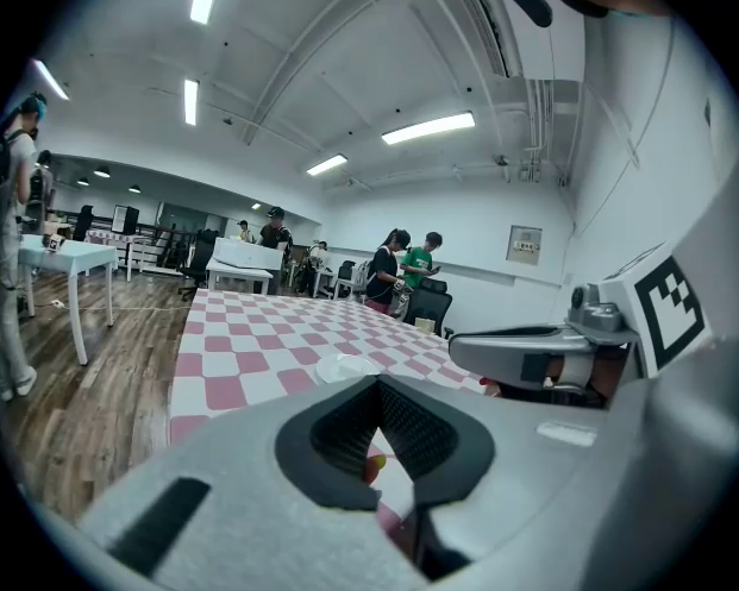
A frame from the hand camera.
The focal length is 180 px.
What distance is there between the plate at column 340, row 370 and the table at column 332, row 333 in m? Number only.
0.24

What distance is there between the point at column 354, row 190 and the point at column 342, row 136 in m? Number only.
1.75

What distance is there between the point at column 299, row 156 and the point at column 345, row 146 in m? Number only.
1.47

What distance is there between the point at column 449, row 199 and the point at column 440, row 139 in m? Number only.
1.02

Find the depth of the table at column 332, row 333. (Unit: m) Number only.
0.64

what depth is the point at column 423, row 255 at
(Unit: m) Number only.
2.21

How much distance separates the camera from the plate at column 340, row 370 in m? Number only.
0.41

